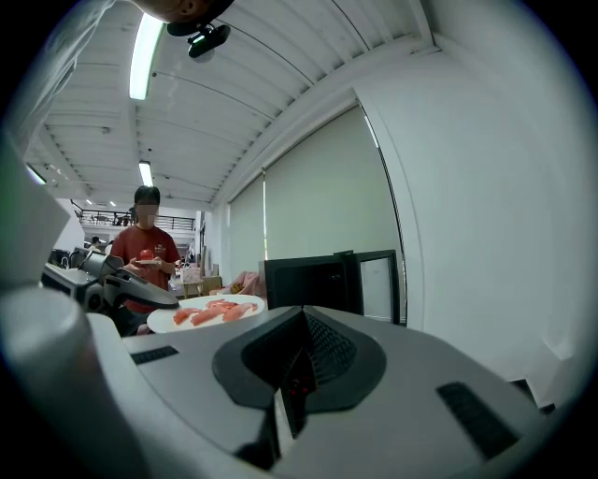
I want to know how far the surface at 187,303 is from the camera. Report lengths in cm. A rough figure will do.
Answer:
18 centimetres
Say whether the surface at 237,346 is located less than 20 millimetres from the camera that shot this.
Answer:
no
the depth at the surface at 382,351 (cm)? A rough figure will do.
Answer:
5 centimetres
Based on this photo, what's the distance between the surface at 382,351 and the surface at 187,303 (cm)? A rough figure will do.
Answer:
26 centimetres
